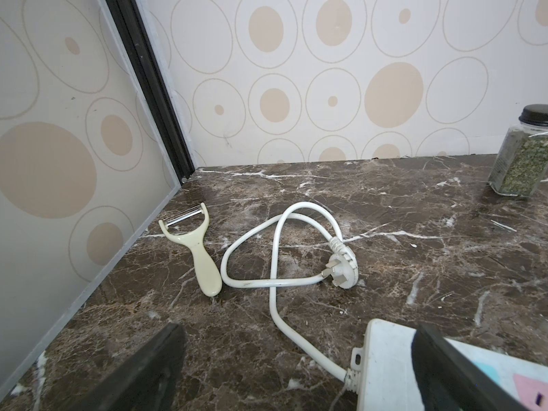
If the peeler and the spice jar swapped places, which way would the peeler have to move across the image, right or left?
right
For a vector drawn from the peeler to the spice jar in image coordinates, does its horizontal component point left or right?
right
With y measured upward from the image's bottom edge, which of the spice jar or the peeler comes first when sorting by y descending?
the spice jar
